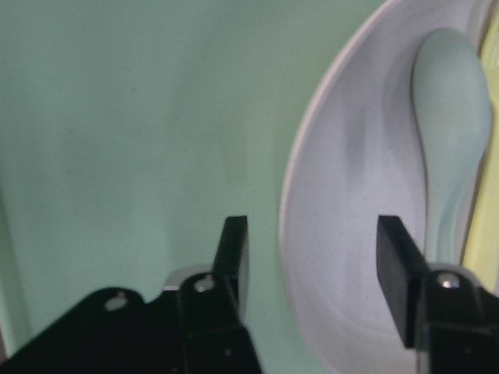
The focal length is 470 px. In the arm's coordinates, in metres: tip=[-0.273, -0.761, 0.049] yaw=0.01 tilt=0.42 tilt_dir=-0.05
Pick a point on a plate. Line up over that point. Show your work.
Plate: pixel (356, 167)
Going straight down, the gripper lands at: (277, 210)
Gap right in the picture ≈ 0.037 m
Gap up in the picture ≈ 0.012 m
Picture right, in the arm's axes = (cos(yaw), sin(yaw)) = (cos(0.01), sin(0.01)) = (1.000, 0.010)
Picture up, in the arm's axes = (-sin(yaw), cos(yaw)) = (-0.010, 1.000)
Move = gap right · picture right + gap up · picture up = 0.037 · (1.000, 0.010) + 0.012 · (-0.010, 1.000) = (0.037, 0.012) m
Target = tip + move = (-0.273, -0.761) + (0.037, 0.012) = (-0.236, -0.749) m
Distance to move = √(0.037² + 0.012²) = 0.039 m
Lined up before moving (within 0.02 m)? 0.039 ≥ 0.02, so no
